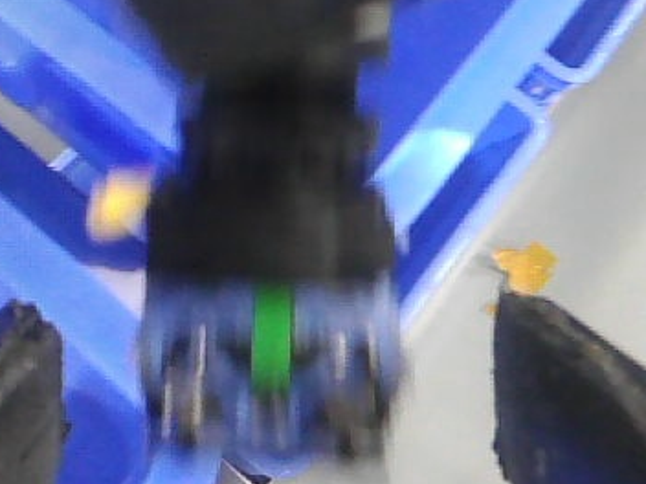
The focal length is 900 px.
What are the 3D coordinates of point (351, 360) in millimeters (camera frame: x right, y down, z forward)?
(5, 19, 152)

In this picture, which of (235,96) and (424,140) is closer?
(235,96)

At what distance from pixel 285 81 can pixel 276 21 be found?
28 mm

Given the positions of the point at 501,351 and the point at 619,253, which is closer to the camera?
the point at 501,351

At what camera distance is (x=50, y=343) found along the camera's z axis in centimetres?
11.0

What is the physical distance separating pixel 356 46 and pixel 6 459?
0.280 ft

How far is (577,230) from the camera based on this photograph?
1213 mm

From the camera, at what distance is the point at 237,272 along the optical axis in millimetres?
150

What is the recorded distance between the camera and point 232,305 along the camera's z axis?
0.151m

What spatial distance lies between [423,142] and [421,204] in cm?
1.9

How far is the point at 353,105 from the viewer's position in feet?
0.498

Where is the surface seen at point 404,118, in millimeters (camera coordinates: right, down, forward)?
(24, -36, 260)

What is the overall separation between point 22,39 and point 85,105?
0.98 inches

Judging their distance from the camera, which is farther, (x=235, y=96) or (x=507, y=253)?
(x=507, y=253)

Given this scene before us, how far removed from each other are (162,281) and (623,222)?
3.760 ft

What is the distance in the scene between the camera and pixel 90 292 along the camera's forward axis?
0.791 ft

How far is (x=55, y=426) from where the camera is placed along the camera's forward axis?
0.114 m

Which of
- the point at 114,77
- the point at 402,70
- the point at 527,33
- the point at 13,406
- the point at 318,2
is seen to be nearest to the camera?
the point at 13,406

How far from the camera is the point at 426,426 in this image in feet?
3.716

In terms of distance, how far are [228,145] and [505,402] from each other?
6.4 centimetres

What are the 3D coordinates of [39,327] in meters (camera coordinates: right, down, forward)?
(-0.033, 0.010, 0.105)

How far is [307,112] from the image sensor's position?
15.0 centimetres

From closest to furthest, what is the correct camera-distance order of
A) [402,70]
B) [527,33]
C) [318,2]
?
1. [318,2]
2. [527,33]
3. [402,70]
